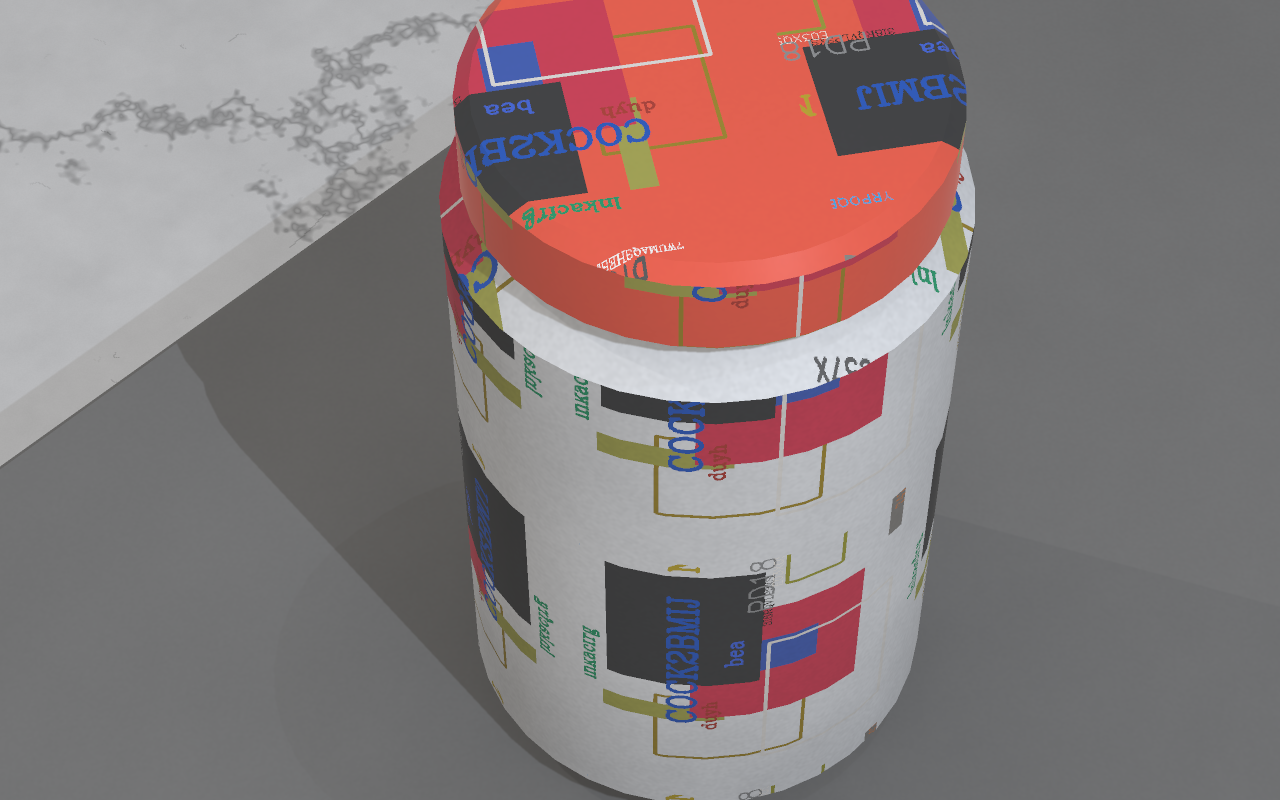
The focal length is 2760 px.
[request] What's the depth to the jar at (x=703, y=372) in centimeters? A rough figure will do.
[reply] 33 cm
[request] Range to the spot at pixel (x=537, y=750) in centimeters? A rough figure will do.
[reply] 42 cm
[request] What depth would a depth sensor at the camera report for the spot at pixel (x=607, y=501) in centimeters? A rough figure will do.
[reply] 35 cm
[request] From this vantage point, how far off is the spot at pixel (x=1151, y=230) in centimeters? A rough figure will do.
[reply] 48 cm
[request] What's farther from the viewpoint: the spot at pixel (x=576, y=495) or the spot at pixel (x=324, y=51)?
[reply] the spot at pixel (x=324, y=51)
